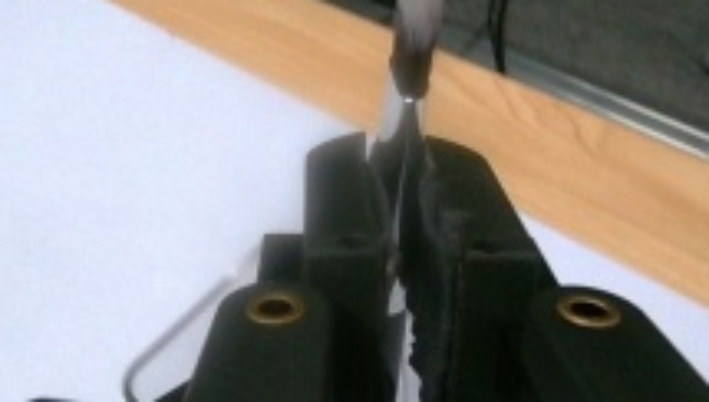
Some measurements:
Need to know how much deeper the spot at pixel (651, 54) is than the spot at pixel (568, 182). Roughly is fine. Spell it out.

Forty inches.

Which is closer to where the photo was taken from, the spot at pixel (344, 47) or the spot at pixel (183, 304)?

The spot at pixel (183, 304).

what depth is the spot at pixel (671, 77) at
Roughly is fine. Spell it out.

Fifty-three inches.

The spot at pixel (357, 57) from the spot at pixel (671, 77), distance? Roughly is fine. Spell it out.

Forty-two inches.

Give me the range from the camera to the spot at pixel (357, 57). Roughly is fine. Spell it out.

Seventeen inches.

